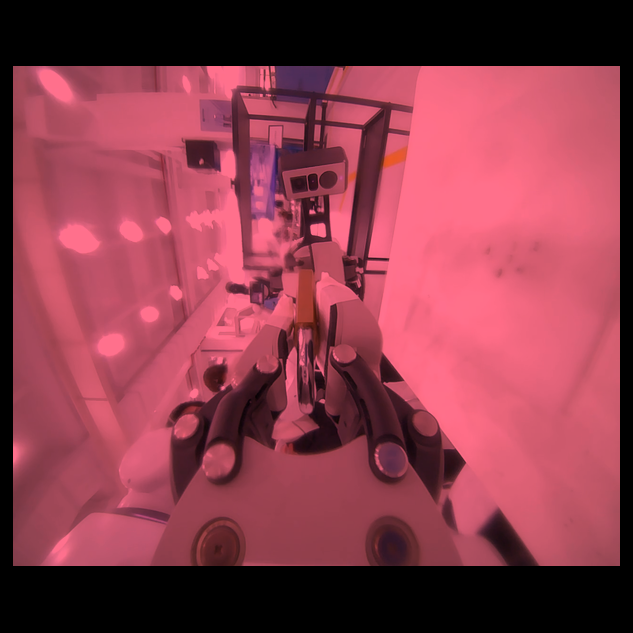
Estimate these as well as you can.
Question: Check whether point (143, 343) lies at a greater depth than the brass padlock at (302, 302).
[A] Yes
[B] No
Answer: A

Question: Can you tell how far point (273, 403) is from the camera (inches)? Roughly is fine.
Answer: 4 inches.

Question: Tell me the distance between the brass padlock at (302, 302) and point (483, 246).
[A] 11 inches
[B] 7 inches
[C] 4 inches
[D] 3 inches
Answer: A

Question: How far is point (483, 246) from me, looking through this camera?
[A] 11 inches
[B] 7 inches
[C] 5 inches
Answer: A

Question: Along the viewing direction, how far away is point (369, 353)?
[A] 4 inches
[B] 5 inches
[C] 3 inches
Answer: A

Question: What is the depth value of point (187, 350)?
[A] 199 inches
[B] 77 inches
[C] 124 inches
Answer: A

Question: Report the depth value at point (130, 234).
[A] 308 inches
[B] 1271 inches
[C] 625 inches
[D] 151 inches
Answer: D

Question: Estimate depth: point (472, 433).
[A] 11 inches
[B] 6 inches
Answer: A

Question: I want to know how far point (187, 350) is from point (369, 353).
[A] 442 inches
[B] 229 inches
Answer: B

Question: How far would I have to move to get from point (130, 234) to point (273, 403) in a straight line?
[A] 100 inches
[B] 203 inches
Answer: B

